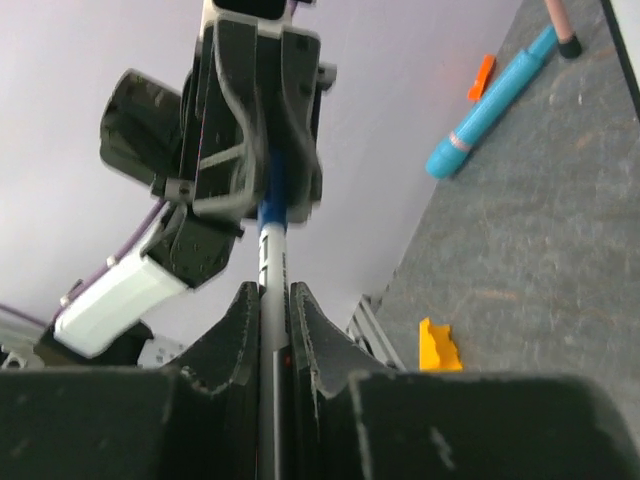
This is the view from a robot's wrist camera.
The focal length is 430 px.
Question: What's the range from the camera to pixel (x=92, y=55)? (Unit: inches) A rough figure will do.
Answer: around 26 inches

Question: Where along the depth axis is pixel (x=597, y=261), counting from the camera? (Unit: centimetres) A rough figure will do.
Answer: around 38 centimetres

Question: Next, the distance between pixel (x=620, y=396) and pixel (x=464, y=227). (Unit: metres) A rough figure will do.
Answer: around 0.30 metres

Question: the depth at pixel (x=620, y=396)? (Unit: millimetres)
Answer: around 323 millimetres

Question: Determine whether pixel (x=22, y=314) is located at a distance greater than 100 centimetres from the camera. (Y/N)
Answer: N

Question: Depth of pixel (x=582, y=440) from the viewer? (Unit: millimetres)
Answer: around 33 millimetres

